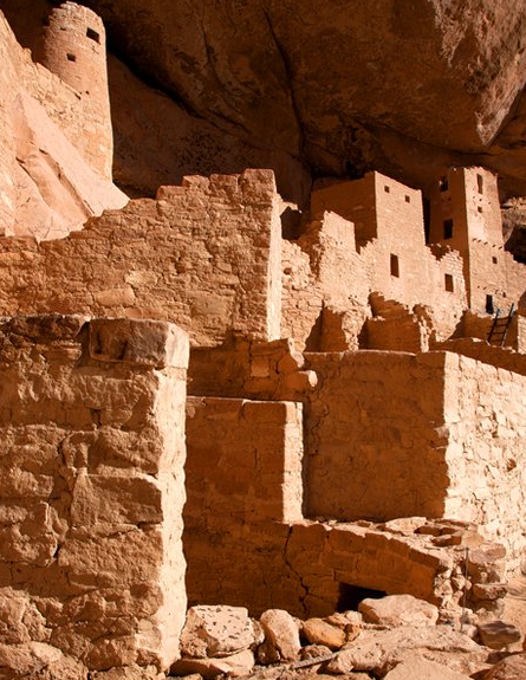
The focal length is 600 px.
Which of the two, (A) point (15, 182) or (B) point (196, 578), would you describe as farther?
(A) point (15, 182)

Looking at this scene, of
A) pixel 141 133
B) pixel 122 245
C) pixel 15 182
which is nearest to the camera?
pixel 122 245

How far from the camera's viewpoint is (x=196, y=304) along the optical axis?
5982 millimetres

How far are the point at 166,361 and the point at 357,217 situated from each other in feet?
47.8

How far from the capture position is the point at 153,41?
49.0 ft

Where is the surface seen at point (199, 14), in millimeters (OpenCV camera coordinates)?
(-1557, -7920, 14523)

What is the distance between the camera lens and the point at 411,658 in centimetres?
255

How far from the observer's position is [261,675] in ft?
9.31

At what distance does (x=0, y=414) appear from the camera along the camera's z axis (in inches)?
102

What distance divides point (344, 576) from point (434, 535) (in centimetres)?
76

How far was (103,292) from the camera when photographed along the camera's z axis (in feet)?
19.7

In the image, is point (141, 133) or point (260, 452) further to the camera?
point (141, 133)

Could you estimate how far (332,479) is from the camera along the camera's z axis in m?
5.36

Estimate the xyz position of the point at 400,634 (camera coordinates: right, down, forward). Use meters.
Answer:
(0.75, 1.60, 3.27)

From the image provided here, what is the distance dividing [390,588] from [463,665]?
5.30ft

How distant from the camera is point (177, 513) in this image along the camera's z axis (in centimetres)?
284

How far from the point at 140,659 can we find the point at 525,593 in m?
4.53

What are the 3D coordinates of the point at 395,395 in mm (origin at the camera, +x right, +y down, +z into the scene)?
(1165, 489, 5280)

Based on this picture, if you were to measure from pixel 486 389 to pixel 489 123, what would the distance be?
1528 cm

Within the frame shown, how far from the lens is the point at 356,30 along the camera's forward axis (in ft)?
49.0

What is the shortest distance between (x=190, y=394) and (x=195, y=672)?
3205 millimetres

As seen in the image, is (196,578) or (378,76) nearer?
(196,578)

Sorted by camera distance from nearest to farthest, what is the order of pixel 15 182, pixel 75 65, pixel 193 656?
pixel 193 656 < pixel 15 182 < pixel 75 65
